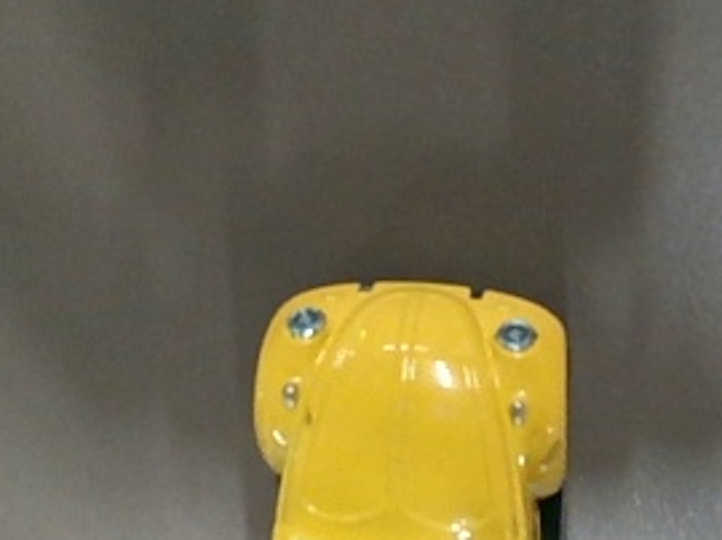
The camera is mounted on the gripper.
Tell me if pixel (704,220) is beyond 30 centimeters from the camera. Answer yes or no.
no
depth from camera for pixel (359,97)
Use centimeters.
16.5 centimeters
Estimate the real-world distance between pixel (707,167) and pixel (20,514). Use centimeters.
13.6 centimeters
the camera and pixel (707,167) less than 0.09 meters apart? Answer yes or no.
no
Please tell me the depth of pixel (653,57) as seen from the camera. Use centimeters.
15.4 centimeters
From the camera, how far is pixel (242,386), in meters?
0.180 meters
